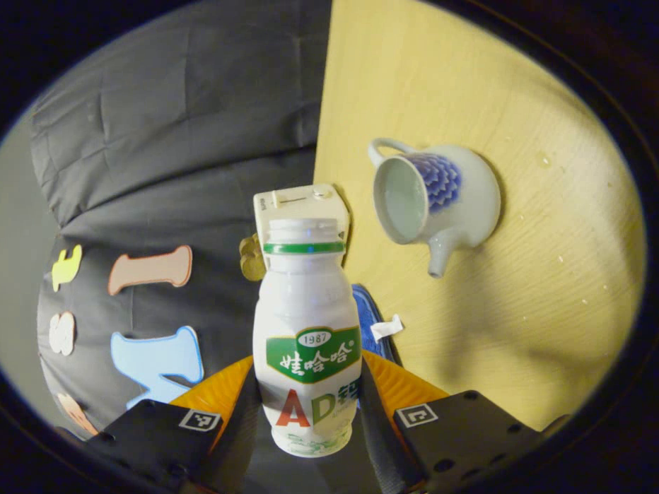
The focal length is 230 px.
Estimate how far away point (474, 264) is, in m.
0.15
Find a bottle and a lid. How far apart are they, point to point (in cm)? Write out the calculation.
Bottle: pixel (307, 345), depth ≈ 9.2 cm
Lid: pixel (298, 235), depth ≈ 9.9 cm
Offset in the image plane ≈ 5.5 cm
Depth offset = 9.9 - 9.2 = 0.7 cm
Total distance = √(offset in the image plane² + depth offset²) = √(5.5² + 0.7²) = 5.5 cm
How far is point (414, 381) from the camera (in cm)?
9.0
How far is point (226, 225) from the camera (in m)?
0.69
